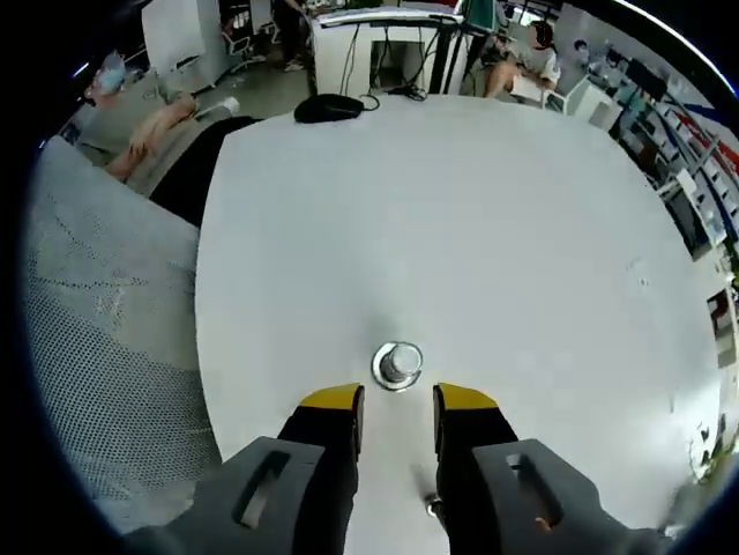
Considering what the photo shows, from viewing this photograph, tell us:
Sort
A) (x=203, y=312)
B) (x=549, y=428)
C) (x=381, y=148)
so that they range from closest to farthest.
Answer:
(x=549, y=428)
(x=203, y=312)
(x=381, y=148)

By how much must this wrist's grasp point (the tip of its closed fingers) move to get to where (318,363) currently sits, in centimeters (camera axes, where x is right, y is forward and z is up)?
(-6.6, 5.5, -1.3)

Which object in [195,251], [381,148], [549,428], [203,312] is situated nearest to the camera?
[549,428]

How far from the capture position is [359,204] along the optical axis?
9.90 inches

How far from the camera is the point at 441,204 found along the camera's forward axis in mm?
258

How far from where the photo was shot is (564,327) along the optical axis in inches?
8.01

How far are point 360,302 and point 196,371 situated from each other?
0.198 meters

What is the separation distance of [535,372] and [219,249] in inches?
13.51

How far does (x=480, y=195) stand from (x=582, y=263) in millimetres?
161

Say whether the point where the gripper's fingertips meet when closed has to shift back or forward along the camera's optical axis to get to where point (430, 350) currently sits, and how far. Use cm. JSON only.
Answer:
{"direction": "forward", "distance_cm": 6.4}

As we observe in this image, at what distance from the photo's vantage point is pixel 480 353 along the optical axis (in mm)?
192

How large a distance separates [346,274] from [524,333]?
0.573ft

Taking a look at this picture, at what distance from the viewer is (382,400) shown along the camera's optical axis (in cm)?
17.3

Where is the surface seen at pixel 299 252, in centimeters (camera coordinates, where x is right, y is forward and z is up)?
(-8.4, 22.4, 2.4)

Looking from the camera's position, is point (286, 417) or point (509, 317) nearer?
point (286, 417)

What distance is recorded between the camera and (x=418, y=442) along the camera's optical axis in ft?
0.522

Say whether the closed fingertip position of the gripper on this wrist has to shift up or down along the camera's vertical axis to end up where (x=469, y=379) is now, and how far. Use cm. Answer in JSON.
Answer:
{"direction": "down", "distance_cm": 2.9}

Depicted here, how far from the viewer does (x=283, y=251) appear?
22.4cm

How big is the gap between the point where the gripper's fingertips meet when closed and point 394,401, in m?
0.061

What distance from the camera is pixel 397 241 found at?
234 mm

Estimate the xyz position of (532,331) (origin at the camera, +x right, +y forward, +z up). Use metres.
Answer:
(0.140, 0.201, -0.051)

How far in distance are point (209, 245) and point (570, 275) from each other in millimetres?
420

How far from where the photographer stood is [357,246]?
229 millimetres

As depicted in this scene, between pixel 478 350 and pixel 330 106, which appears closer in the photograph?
pixel 478 350

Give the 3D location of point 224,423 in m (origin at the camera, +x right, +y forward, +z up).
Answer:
(-0.142, 0.150, -0.128)

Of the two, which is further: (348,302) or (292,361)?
(348,302)

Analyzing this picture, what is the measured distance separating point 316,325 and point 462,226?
0.175 meters
